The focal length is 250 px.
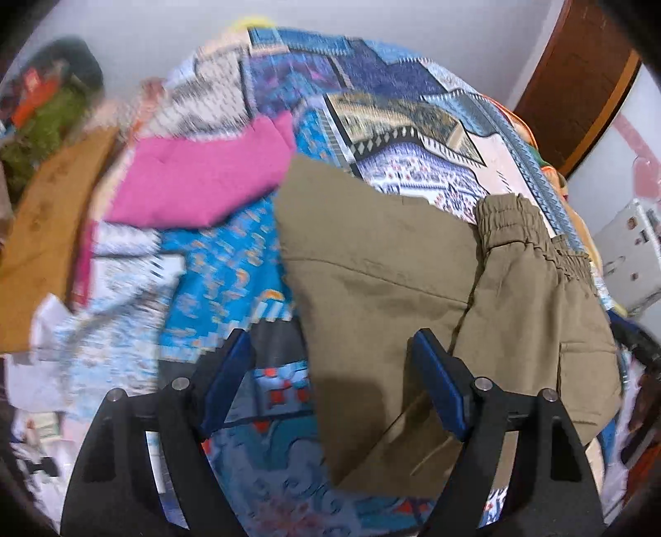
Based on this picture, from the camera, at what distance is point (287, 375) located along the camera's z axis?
0.420ft

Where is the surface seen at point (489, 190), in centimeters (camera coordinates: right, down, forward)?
(20.8, -10.0, 27.9)

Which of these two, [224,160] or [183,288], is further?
[224,160]

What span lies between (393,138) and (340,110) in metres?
0.09

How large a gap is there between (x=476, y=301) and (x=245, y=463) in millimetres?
161

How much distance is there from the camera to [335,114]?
276mm

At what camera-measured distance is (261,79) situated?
1.268 ft

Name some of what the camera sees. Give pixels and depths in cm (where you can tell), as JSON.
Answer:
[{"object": "bedspread", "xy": [231, 264], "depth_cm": 19.2}, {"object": "brown door", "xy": [578, 83]}, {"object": "pink garment", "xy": [198, 182], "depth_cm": 26.4}, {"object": "wooden board", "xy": [45, 223]}]

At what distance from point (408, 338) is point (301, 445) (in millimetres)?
79

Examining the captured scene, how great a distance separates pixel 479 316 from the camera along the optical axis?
12.5 cm

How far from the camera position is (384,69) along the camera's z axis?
1.427 ft

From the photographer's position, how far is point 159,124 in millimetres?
310

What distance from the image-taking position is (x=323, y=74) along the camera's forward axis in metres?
0.40

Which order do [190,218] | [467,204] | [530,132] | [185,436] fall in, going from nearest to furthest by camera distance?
1. [185,436]
2. [467,204]
3. [190,218]
4. [530,132]

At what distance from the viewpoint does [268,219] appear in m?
0.21

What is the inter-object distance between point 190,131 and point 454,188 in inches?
15.22

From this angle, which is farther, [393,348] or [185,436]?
[393,348]

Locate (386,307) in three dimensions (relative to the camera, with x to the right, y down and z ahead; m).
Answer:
(0.028, 0.021, 0.126)
